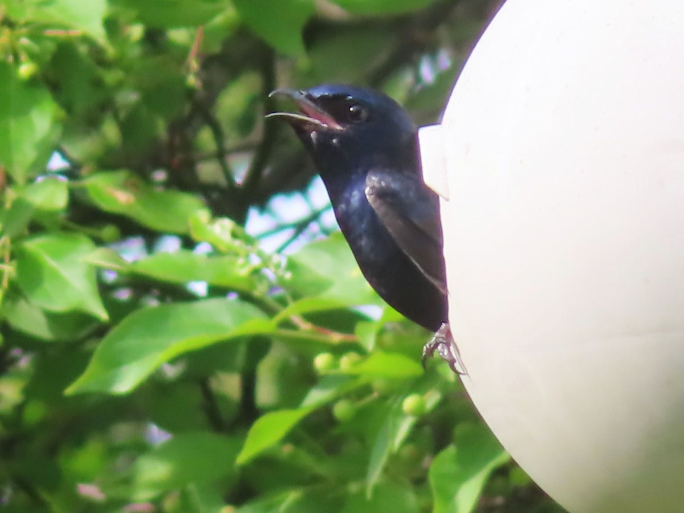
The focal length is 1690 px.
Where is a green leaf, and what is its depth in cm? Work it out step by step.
Location: (163, 341)
Edges: (67, 390), (253, 306)
Size in the image = √((253 − 67)² + (390 − 306)²) = 204 px
True size ≈ 6.2 cm
Distance = focal length × true size ÷ size in the image = 1690 × 6.2 ÷ 204 = 51.4 cm
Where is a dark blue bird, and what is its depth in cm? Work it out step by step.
Location: (378, 197)
Edges: (327, 84), (456, 369)
Size in the image = √((456 − 327)² + (369 − 84)²) = 313 px
True size ≈ 9.7 cm
Distance = focal length × true size ÷ size in the image = 1690 × 9.7 ÷ 313 = 52.4 cm
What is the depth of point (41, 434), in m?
0.68
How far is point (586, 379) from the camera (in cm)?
37.7
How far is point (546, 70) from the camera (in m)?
0.38
